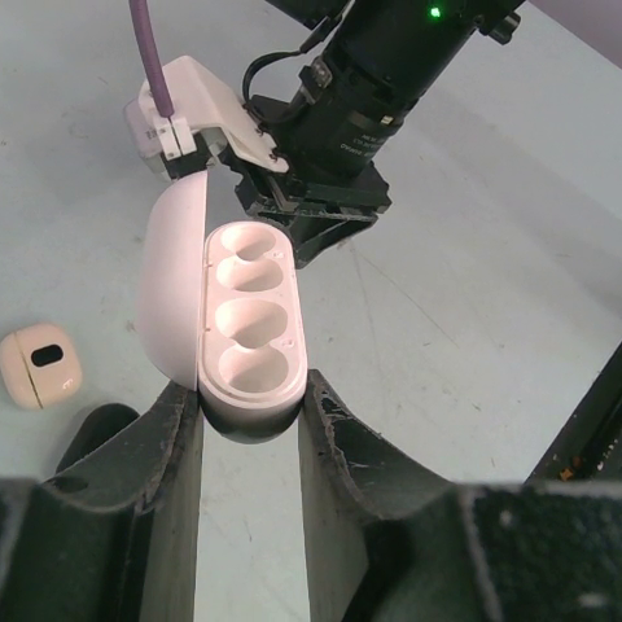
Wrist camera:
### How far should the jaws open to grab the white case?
Roughly 3.6cm.

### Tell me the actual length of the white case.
Roughly 6.4cm.

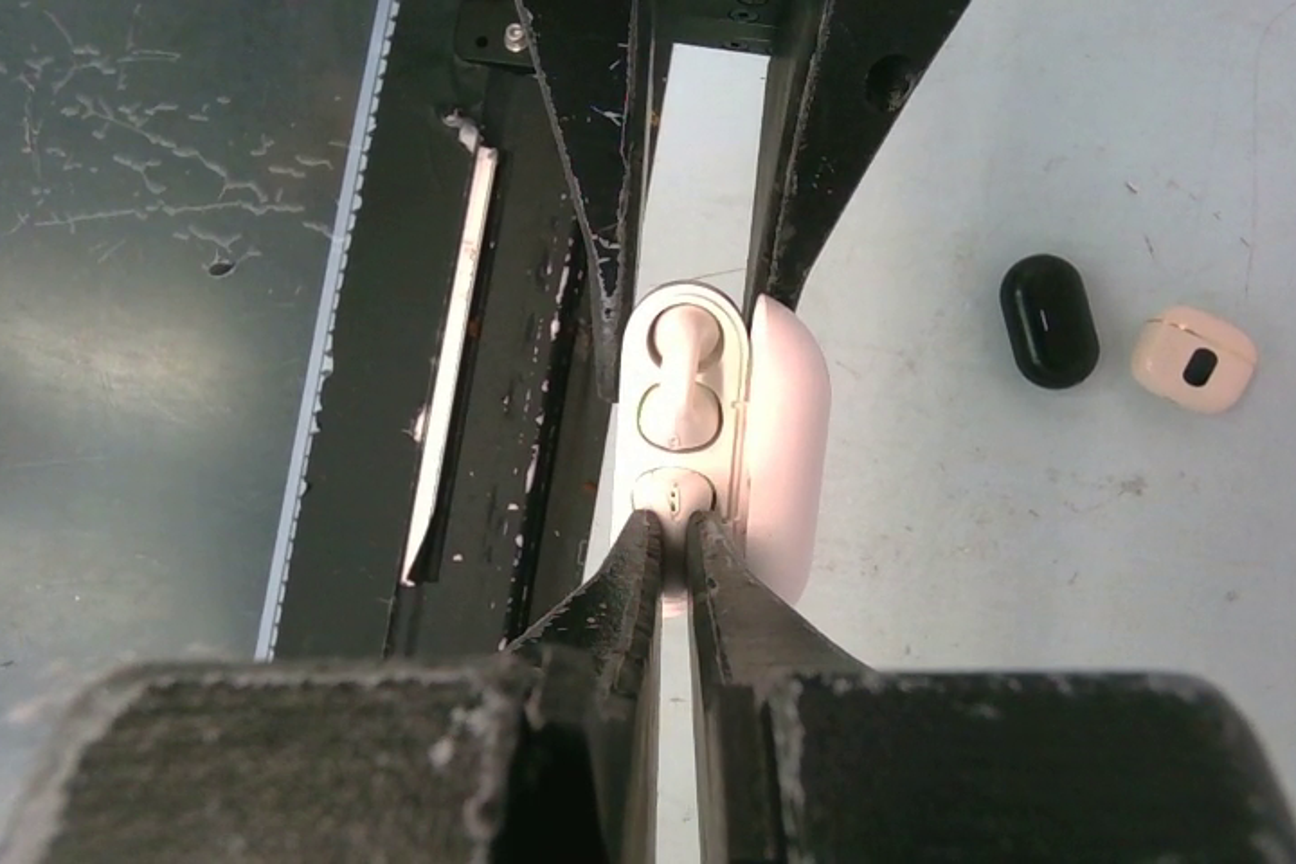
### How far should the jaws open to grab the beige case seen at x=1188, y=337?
Roughly 5.2cm.

